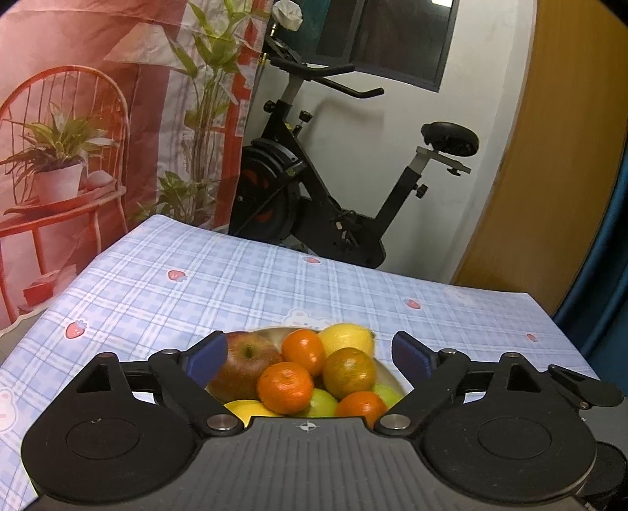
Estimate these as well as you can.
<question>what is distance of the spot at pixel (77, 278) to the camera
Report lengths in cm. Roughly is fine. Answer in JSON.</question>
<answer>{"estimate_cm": 30}</answer>
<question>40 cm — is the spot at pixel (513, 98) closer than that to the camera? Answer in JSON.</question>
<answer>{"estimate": false}</answer>
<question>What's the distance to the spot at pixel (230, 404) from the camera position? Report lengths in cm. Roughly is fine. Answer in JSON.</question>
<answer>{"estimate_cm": 17}</answer>
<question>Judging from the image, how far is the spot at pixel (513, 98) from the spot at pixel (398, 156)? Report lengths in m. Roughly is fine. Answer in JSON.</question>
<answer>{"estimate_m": 0.62}</answer>
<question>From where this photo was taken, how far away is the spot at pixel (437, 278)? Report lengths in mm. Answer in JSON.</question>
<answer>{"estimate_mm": 1313}</answer>
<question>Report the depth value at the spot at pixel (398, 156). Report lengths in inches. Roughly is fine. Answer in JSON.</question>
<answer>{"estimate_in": 47}</answer>
